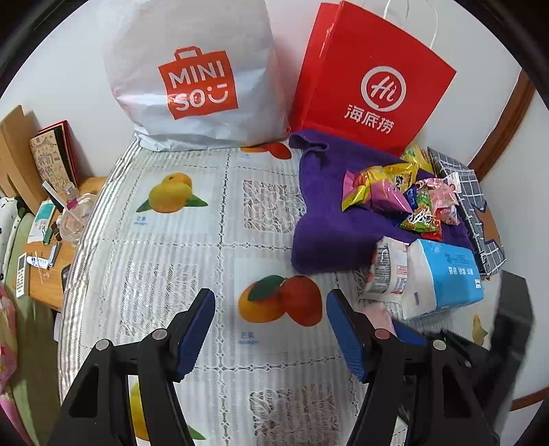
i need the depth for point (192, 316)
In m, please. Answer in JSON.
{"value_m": 0.087}
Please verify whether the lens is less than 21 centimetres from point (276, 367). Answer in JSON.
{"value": true}
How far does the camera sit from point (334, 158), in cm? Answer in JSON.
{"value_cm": 33.3}
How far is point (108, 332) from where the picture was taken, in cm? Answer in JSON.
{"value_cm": 13.9}
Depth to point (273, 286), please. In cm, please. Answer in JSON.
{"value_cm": 20.0}
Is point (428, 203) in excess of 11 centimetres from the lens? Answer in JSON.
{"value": true}
